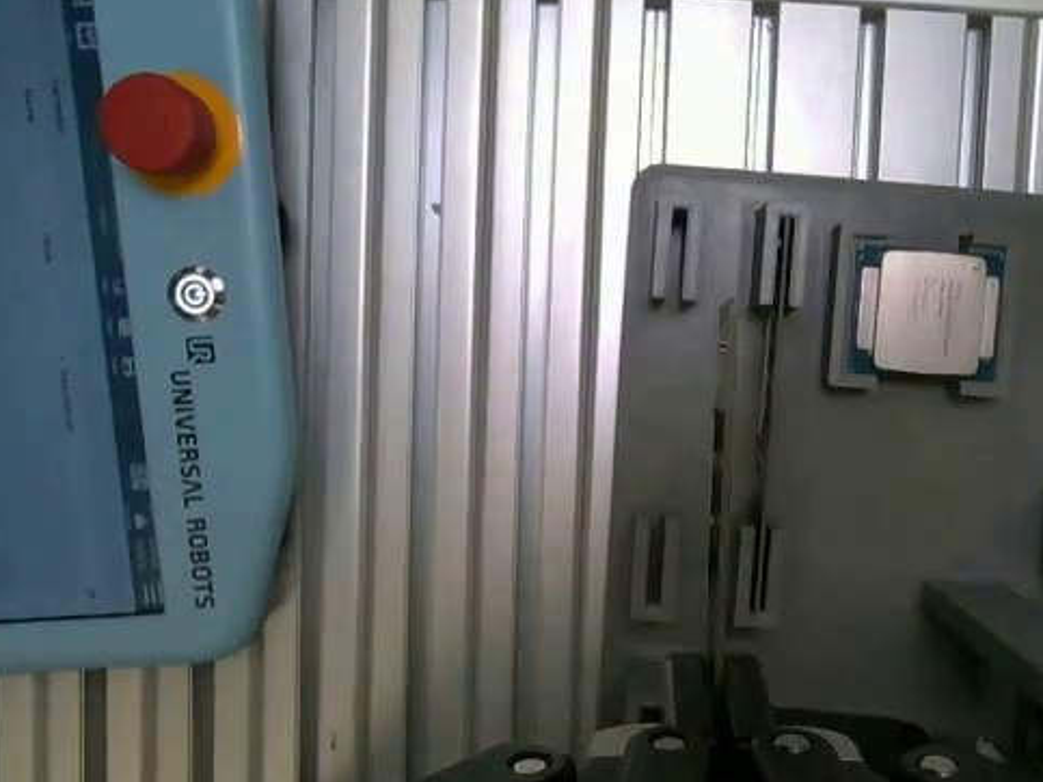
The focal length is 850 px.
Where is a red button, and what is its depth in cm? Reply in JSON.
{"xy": [156, 126], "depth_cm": 24.7}
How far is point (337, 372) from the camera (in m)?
0.311
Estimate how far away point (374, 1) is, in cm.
30.6
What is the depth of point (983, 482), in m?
0.316
